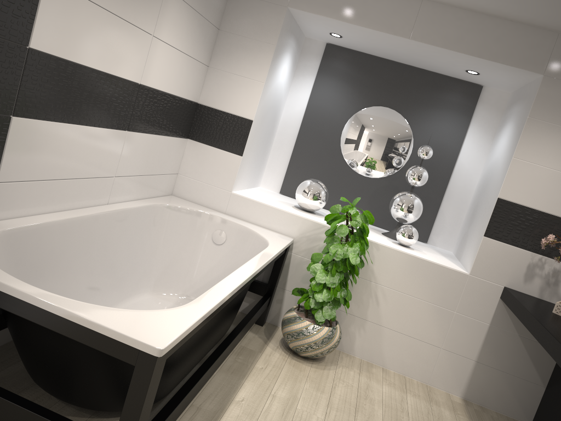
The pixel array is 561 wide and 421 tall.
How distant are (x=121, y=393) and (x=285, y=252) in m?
1.72

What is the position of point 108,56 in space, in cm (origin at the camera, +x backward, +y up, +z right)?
(-242, 69, -86)

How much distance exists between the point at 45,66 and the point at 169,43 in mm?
1048

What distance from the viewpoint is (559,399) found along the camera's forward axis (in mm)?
3049

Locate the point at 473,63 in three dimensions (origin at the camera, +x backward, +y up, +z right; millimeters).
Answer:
(-3427, 922, 1363)

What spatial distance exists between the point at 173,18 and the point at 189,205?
51.4 inches

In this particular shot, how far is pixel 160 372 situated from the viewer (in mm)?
1525

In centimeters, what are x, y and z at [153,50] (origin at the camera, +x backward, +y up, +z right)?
(-281, 83, -73)

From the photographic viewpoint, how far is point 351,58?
421cm

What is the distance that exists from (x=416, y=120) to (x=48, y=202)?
117 inches

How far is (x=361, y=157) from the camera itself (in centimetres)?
420

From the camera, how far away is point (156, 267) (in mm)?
3401

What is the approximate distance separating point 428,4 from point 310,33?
3.65 ft

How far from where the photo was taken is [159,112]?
10.2ft

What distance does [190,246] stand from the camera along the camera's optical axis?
3.51 m

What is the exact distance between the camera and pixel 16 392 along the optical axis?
81.5 inches

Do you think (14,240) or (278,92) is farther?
(278,92)

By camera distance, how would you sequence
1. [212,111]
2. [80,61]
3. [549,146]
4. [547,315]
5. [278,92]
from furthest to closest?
[278,92], [212,111], [549,146], [547,315], [80,61]

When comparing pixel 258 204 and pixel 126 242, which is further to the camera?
pixel 258 204

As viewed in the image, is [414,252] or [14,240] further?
[414,252]

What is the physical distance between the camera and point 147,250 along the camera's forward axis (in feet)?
10.8

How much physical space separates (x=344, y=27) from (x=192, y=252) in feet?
6.48

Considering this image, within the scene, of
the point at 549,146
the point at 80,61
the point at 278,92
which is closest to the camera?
the point at 80,61
